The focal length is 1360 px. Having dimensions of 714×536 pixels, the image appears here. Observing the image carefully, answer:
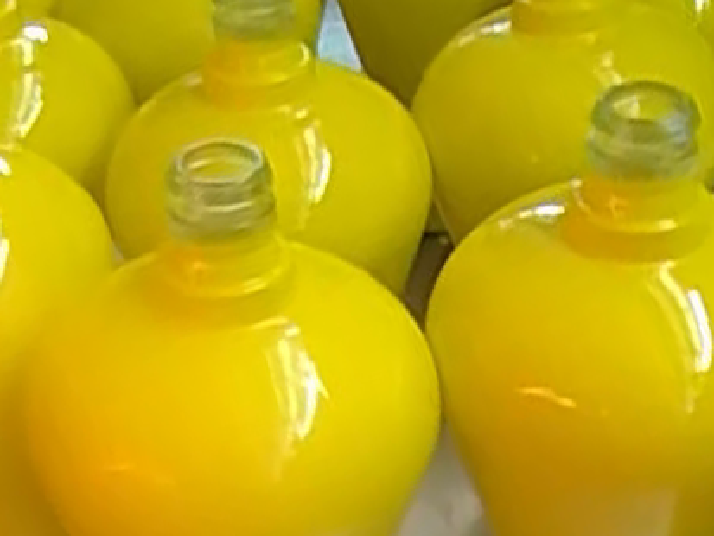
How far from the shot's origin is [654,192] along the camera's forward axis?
349 millimetres

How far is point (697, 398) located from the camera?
356mm

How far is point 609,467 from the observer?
1.204 ft

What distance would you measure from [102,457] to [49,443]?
16mm

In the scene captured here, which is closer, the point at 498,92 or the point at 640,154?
the point at 640,154

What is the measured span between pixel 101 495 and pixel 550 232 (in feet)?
0.456

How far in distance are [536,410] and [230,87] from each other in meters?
0.150

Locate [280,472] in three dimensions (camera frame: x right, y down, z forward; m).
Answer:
(-0.019, 0.052, 0.344)

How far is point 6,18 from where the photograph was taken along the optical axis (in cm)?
47.4

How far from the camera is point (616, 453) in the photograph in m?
0.364

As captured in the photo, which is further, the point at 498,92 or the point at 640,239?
the point at 498,92

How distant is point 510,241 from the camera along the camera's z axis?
1.262ft

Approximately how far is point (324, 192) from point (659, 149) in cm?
12.9

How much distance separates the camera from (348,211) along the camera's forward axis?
44.5 cm

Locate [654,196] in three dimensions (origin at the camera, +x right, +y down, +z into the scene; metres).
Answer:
(0.074, -0.018, 0.350)

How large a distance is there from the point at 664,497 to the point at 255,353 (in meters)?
0.117

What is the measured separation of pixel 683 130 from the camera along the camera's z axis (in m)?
0.342

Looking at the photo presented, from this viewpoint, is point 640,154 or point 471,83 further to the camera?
point 471,83

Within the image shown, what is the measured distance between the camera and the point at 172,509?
0.350 meters

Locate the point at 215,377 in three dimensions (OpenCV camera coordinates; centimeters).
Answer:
(-3.5, 2.7, 33.9)

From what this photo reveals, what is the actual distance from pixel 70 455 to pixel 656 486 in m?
0.154
